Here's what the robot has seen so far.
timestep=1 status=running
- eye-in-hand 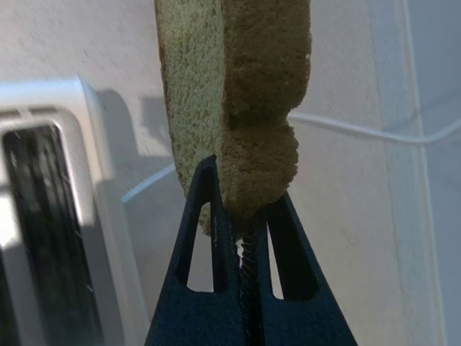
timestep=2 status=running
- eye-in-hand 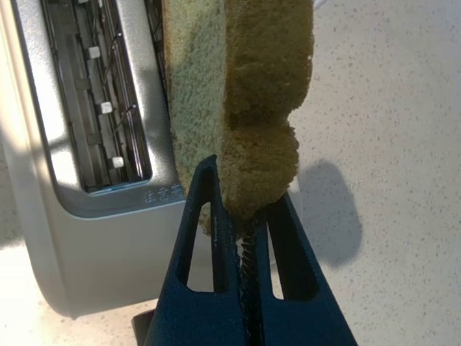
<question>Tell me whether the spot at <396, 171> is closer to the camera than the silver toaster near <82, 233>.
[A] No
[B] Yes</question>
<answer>[A] No</answer>
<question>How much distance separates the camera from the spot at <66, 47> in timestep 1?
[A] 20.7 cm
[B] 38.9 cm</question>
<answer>[B] 38.9 cm</answer>
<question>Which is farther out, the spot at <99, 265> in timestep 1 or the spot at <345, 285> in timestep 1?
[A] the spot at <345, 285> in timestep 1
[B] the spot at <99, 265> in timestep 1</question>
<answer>[A] the spot at <345, 285> in timestep 1</answer>
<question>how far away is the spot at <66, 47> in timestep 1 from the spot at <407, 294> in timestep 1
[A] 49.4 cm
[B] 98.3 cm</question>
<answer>[A] 49.4 cm</answer>
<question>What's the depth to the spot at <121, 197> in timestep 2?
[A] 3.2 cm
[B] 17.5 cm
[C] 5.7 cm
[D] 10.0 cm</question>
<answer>[B] 17.5 cm</answer>
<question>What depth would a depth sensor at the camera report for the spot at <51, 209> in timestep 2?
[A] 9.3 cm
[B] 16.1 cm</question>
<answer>[B] 16.1 cm</answer>
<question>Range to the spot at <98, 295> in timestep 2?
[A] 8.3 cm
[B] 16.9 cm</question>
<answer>[B] 16.9 cm</answer>
